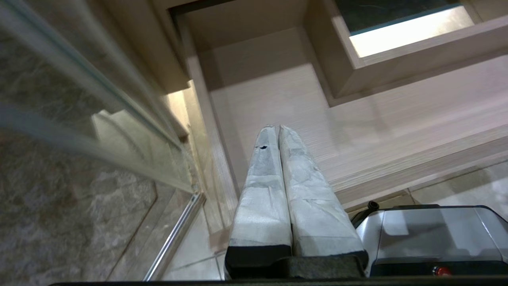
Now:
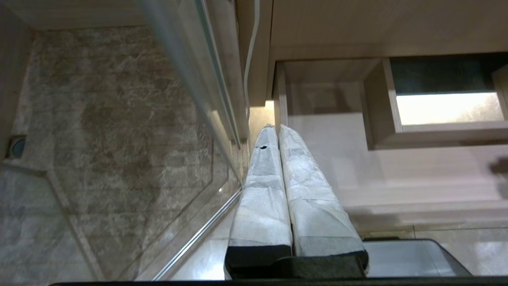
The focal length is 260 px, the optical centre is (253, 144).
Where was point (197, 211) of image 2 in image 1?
[147, 241]
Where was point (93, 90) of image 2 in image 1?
out of view
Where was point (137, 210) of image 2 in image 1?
[67, 261]
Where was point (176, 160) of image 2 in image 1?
[107, 184]
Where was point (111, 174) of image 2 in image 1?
[24, 224]
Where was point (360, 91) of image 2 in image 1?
[301, 38]
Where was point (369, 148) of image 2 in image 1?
[330, 104]
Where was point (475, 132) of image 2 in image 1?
[452, 49]
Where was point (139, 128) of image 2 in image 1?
[52, 157]
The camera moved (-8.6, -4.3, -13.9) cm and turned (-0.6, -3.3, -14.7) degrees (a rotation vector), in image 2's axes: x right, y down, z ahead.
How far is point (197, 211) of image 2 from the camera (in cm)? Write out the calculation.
Same point in image 1: (147, 241)
Lens distortion: small
Without the rotation = (147, 241) rotated by (0.6, 3.3, 14.7) degrees = (144, 208)
Disparity in x = 144 - 197 = -53 px
Pixels from centre = 144 - 253 = -109 px
Depth = (focal length * move right - pixels from centre * move ahead) / disparity = (260 * (-8.6) - (-109) * (-13.9)) / (-53) = (-2236 - 1515.1) / (-53) = -3751.1 / (-53) = 70.8 cm
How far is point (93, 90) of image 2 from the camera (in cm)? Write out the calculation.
Same point in image 1: out of view, so can't triangulate
Depth by eye: about 78.2 cm
